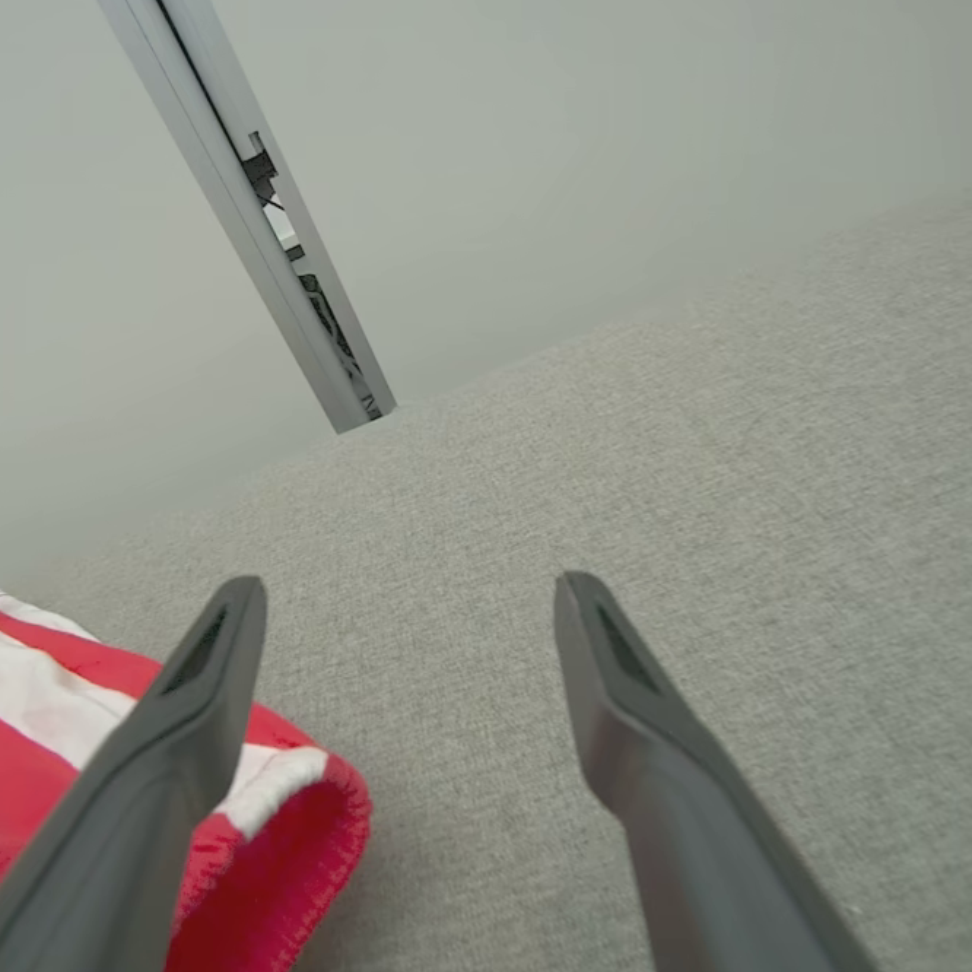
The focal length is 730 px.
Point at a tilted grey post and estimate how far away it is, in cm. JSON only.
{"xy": [238, 197], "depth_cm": 56.7}
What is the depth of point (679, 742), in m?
0.081
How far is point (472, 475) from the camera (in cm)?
29.1
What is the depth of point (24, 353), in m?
0.618
